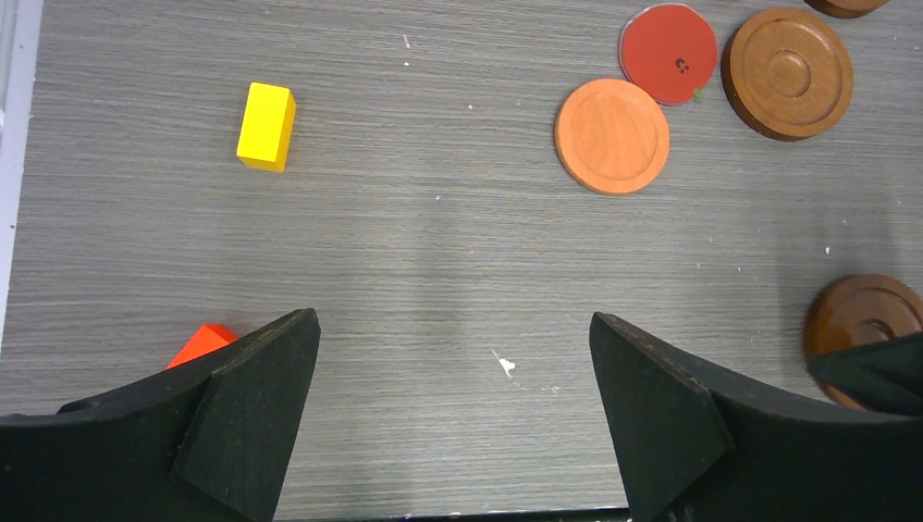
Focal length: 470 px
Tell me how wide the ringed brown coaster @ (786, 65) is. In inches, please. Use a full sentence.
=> The true width of the ringed brown coaster @ (786, 65) is 4.3 inches.
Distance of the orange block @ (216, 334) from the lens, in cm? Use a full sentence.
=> The camera sees the orange block @ (216, 334) at a depth of 28.4 centimetres.
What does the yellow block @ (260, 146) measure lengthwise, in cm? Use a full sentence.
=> The longest measurement of the yellow block @ (260, 146) is around 5.3 centimetres.
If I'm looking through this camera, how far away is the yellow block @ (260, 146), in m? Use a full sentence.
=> From the viewpoint of this photo, the yellow block @ (260, 146) is 0.298 metres away.
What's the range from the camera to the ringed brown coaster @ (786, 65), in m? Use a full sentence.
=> From where the picture was taken, the ringed brown coaster @ (786, 65) is about 0.380 metres away.
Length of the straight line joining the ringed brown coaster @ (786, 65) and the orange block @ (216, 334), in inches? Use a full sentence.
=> Measured in 3D, the distance from the ringed brown coaster @ (786, 65) to the orange block @ (216, 334) is 18.6 inches.
